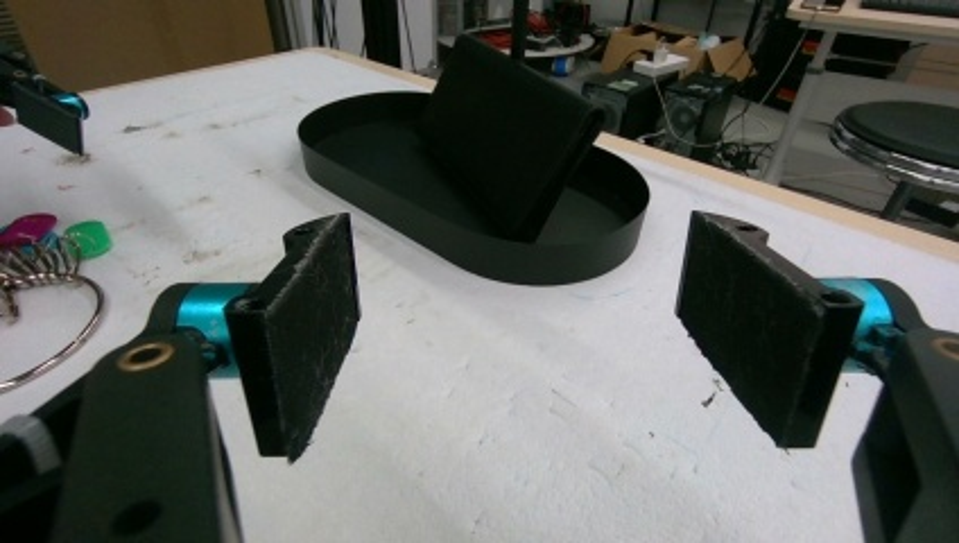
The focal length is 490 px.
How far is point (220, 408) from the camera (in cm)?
21.5
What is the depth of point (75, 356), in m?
0.237
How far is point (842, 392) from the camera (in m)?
0.231
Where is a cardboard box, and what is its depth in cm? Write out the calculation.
Location: (738, 62)
Endpoints: (608, 46), (748, 55)
Size in the image = sqrt((748 - 608)^2 + (55 - 46)^2) = 140 px
Real size: about 64.6 cm
Depth = focal length * real size / size in the image = 490 * 64.6 / 140 = 226.1 cm
